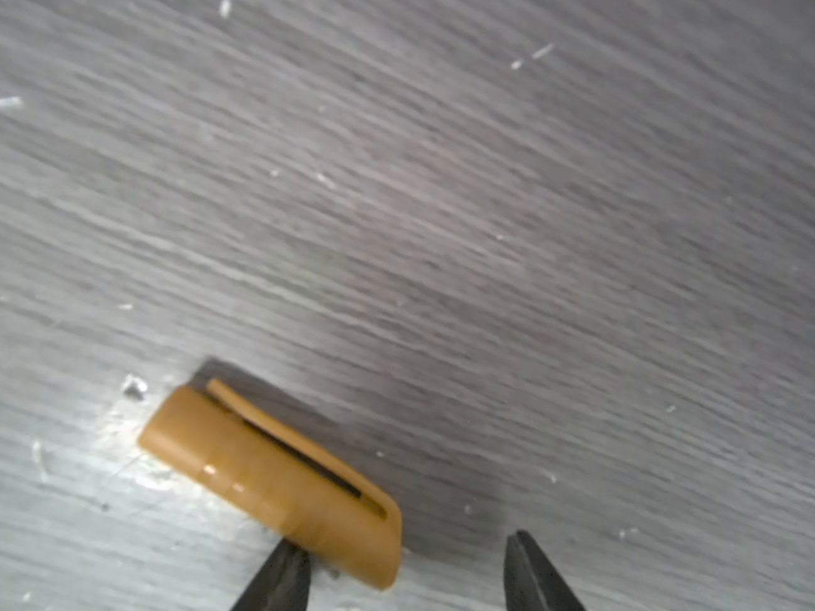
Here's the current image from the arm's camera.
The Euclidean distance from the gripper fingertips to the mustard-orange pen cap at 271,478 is 3 cm.
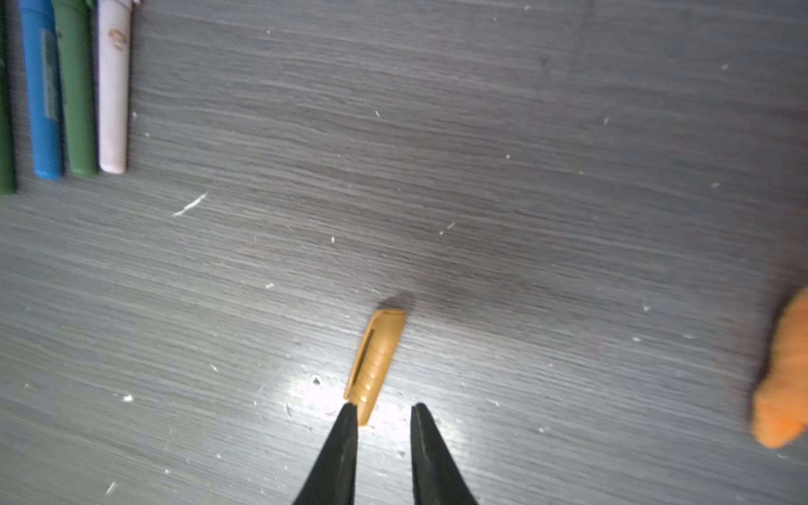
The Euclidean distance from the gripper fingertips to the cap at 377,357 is 5 cm.
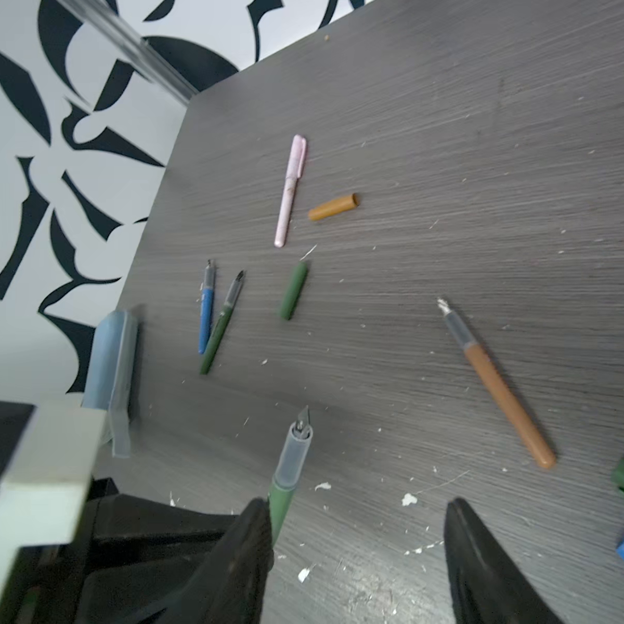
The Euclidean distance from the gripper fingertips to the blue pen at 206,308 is 39 cm.
